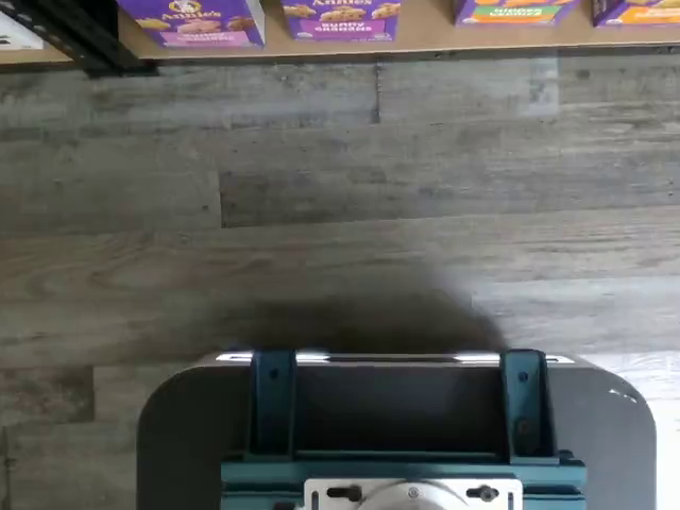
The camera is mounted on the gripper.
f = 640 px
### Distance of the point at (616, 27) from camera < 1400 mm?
Yep.

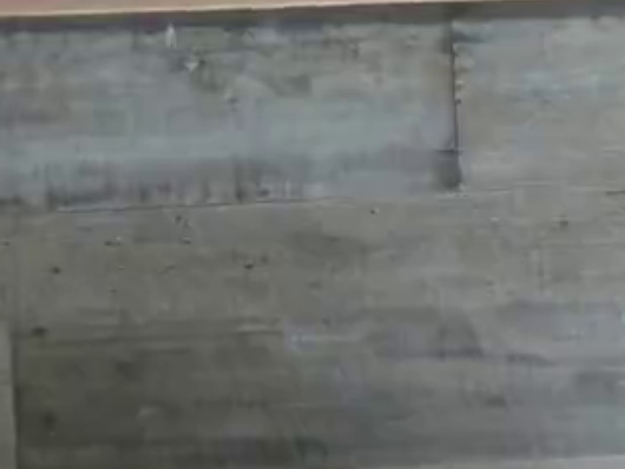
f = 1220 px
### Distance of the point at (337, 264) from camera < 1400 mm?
Yep.

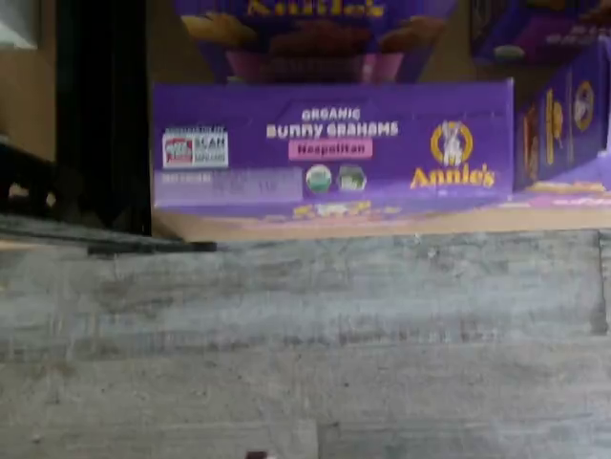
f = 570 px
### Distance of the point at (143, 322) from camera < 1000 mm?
Yep.

